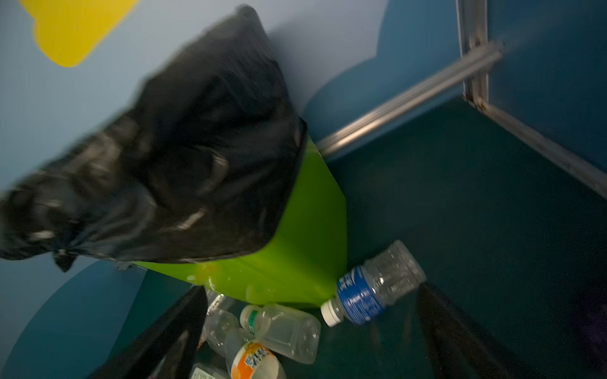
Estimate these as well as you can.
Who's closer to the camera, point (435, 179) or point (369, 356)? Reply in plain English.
In this photo, of point (435, 179) and point (369, 356), the one closer to the camera is point (369, 356).
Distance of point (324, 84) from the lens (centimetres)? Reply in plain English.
Point (324, 84) appears at a camera distance of 47.9cm.
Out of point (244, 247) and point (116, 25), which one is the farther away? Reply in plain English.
Of the pair point (244, 247) and point (116, 25), the one farther out is point (116, 25).
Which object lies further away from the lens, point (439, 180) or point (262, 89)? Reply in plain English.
When point (439, 180) and point (262, 89) are compared by camera distance, the farther is point (439, 180).
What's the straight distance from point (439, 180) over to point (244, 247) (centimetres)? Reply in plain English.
The segment joining point (439, 180) and point (244, 247) has a length of 37.7cm.
